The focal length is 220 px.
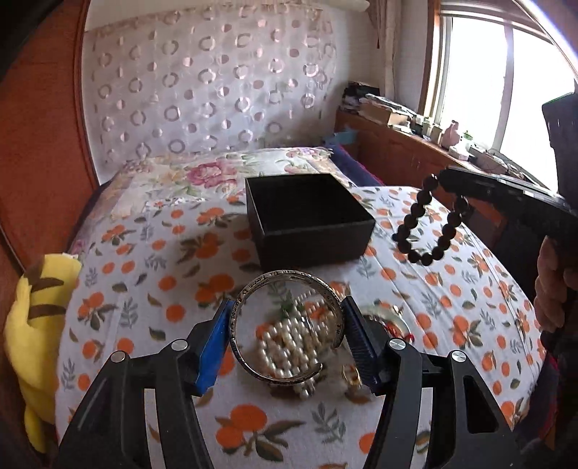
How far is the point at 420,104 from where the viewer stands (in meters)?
1.417

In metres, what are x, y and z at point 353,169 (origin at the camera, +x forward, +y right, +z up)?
(1.203, 0.378, 0.446)

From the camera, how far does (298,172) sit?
1.104m

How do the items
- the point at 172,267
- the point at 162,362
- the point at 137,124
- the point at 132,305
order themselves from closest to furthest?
the point at 162,362
the point at 132,305
the point at 172,267
the point at 137,124

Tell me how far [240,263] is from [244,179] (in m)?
0.851

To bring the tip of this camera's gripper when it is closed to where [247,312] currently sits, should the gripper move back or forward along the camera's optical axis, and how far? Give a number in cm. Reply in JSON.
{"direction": "forward", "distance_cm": 7.2}

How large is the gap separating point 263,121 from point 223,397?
84.13 inches

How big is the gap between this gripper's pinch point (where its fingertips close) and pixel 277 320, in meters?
0.078

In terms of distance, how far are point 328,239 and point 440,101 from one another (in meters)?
2.136

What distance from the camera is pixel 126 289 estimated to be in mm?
203

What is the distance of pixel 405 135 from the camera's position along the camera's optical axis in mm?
1311

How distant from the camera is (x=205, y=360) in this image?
2.86 inches

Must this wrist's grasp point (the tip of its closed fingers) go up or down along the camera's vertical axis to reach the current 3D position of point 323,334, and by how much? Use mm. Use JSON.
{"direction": "down", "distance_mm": 42}

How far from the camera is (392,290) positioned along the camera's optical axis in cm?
23.2

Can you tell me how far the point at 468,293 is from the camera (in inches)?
9.02

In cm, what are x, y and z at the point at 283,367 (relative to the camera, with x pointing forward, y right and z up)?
(15.5, -0.4, -9.5)

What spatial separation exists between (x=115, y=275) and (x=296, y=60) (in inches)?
84.74

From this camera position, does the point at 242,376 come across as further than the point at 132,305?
No

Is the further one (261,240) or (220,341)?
(261,240)

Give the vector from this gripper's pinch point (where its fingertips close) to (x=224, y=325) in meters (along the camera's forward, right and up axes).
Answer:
(-0.031, -0.030, -0.004)

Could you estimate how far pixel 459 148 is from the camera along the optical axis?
104.4cm

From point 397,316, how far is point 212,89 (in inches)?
80.91

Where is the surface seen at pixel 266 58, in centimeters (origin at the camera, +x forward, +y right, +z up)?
(142.8, -19.3, 163.4)

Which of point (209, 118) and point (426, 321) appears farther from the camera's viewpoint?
point (209, 118)

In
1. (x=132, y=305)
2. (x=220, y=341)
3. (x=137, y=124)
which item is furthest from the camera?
(x=137, y=124)

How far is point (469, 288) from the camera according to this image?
235 mm

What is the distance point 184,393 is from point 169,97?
2103 millimetres
